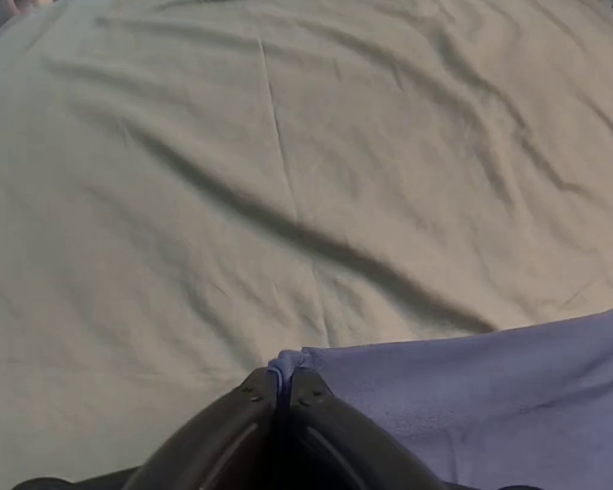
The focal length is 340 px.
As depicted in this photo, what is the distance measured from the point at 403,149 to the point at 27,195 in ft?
0.95

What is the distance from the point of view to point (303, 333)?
0.17 meters

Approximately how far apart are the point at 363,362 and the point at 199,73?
271 mm

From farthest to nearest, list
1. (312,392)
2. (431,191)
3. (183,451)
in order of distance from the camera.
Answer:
(431,191)
(312,392)
(183,451)

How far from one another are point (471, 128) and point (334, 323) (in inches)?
7.21

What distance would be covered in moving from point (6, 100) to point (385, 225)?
0.46 meters

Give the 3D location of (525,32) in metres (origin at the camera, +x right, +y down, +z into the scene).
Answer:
(0.294, -0.276, 0.333)

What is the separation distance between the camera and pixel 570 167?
0.22 m

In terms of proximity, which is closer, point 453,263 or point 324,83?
point 453,263

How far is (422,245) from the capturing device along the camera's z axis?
0.19 meters

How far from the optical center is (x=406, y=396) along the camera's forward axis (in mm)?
139

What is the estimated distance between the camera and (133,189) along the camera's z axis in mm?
210

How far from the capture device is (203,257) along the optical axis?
186mm

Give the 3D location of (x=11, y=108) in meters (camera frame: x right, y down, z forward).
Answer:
(-0.343, -0.153, 0.276)

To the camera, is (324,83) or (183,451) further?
(324,83)

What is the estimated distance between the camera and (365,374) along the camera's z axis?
14.6cm

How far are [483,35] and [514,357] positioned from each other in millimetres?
360

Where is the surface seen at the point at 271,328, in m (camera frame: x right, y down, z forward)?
(-0.017, 0.042, 0.167)

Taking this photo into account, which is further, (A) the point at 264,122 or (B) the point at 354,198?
(A) the point at 264,122

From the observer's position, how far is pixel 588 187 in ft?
0.69

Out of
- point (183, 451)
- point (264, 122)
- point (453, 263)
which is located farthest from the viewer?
point (264, 122)

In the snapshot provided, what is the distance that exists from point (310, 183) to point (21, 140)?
287 mm

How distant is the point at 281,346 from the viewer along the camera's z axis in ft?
0.54
